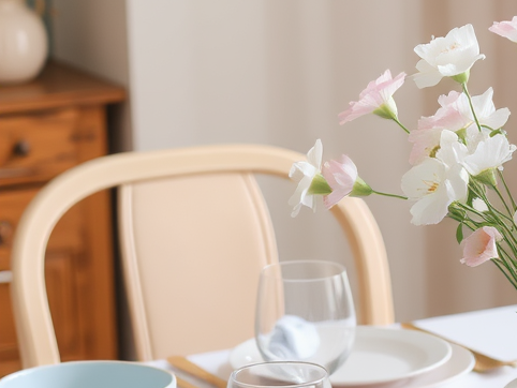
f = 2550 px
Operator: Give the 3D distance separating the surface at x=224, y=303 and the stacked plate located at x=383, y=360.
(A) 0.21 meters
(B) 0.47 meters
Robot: (B) 0.47 meters
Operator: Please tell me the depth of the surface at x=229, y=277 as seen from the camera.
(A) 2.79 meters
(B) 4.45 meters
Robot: (A) 2.79 meters
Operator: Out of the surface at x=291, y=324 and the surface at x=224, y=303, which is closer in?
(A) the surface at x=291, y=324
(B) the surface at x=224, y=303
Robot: (A) the surface at x=291, y=324
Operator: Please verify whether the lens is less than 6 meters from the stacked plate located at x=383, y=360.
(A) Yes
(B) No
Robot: (A) Yes
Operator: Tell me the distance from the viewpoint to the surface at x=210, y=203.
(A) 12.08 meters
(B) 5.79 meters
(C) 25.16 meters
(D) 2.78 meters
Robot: (D) 2.78 meters
